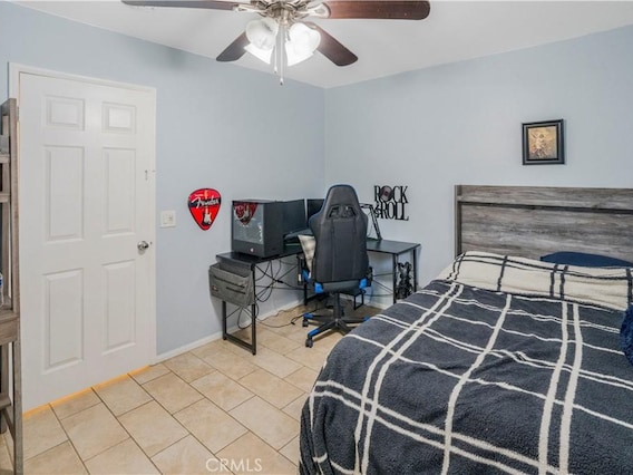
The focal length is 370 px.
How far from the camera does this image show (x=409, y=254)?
11.7 feet

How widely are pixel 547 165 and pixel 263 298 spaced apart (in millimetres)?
2639

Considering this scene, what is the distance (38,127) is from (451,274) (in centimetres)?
275

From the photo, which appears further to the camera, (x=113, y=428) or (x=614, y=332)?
(x=113, y=428)

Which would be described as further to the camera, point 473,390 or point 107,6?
point 107,6

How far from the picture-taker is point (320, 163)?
4.11 meters

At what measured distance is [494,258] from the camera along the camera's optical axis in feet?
8.42

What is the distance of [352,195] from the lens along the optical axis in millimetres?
2900

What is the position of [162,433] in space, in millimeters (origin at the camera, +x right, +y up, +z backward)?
(-836, -1062, -2027)

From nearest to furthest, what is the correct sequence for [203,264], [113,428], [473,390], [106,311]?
1. [473,390]
2. [113,428]
3. [106,311]
4. [203,264]

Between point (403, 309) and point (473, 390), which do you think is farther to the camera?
point (403, 309)

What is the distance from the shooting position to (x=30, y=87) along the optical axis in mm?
2123

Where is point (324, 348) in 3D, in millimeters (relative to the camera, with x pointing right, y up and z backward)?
(70, -898, -2997)

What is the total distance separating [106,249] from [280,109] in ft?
6.57

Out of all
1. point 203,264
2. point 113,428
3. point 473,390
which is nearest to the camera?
point 473,390

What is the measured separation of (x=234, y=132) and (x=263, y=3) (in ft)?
5.34

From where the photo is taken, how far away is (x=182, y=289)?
2.94 metres

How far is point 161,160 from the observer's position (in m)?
2.72

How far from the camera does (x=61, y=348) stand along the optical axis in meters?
2.35

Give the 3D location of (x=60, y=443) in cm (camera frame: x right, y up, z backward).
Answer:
(-134, -108, -197)

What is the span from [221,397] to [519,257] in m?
2.38

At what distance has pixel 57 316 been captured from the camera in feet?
7.61

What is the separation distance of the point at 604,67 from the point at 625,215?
1.00 meters
